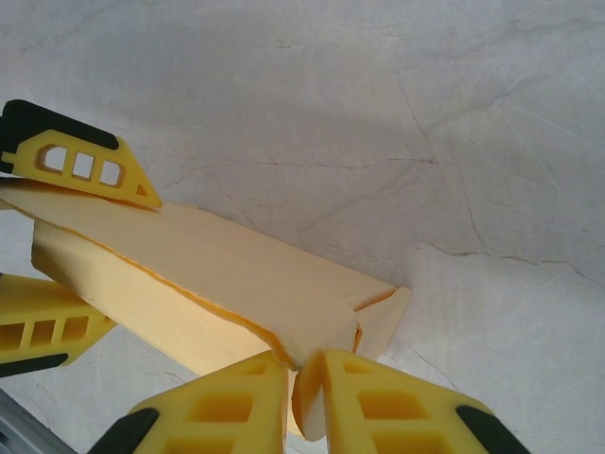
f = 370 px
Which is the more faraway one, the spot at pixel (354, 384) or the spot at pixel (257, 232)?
spot at pixel (257, 232)
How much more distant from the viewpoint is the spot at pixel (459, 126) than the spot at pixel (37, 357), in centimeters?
6
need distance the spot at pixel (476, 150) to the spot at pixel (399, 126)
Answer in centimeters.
4
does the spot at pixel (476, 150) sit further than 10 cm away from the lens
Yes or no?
Yes
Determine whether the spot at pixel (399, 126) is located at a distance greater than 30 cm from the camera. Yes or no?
No
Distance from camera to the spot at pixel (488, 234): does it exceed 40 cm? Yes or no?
No
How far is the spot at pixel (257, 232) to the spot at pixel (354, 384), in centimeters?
18
